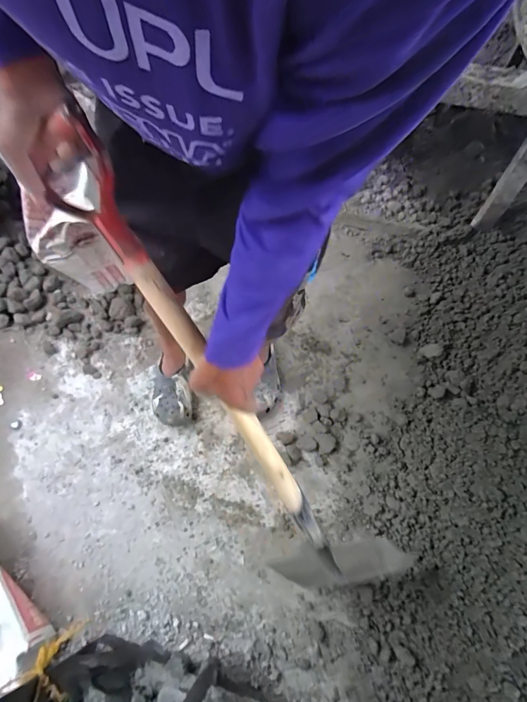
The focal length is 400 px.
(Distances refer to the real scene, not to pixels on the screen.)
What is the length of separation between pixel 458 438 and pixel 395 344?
320mm

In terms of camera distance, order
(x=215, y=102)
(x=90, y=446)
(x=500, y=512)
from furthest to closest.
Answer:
1. (x=90, y=446)
2. (x=500, y=512)
3. (x=215, y=102)

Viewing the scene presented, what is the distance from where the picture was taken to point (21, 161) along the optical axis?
0.456 meters

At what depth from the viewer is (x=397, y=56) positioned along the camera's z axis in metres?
0.153

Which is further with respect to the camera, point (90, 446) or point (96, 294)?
point (96, 294)

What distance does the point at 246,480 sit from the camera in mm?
1090

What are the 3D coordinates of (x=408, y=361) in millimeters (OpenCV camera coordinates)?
(424, 30, 1186)

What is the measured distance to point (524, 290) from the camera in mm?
1123

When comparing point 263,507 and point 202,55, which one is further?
point 263,507

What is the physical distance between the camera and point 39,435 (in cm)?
116.9

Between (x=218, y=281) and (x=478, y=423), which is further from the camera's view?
(x=218, y=281)

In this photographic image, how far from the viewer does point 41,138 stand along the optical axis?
44.8 centimetres

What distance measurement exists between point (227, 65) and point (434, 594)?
1059mm

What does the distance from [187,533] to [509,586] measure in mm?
731

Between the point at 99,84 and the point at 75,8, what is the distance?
5.6 centimetres

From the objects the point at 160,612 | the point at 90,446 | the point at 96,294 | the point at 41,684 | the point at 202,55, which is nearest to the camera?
the point at 202,55

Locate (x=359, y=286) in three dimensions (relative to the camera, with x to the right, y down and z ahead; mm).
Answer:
(316, -212, 1329)

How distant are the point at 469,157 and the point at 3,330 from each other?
67.65 inches

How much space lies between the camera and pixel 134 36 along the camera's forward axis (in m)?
0.193

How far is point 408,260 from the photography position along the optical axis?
1.345 meters

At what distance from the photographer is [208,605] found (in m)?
0.995

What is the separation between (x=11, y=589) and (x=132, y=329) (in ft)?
2.405

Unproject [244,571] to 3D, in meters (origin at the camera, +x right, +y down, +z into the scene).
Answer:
(-0.047, 0.551, 1.014)
